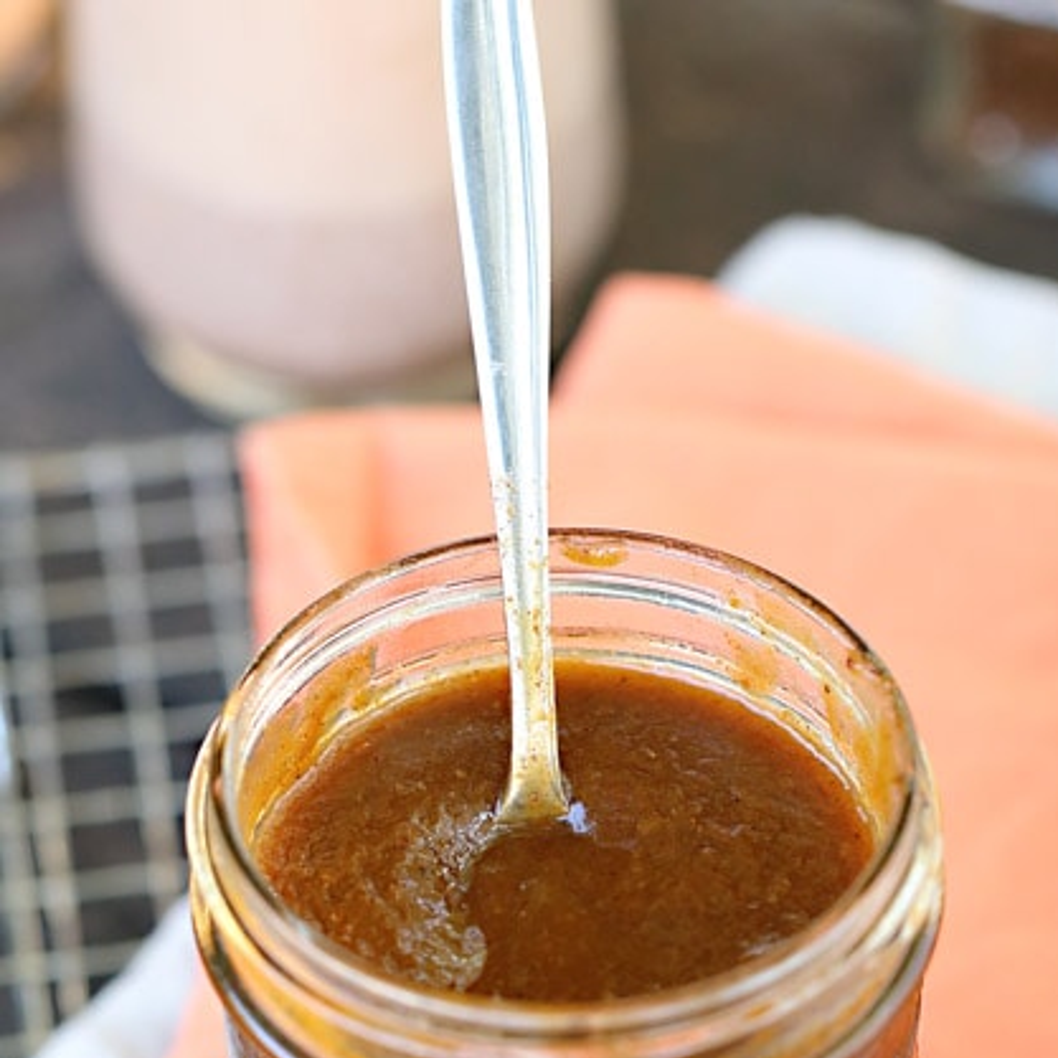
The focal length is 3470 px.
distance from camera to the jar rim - 15 inches.
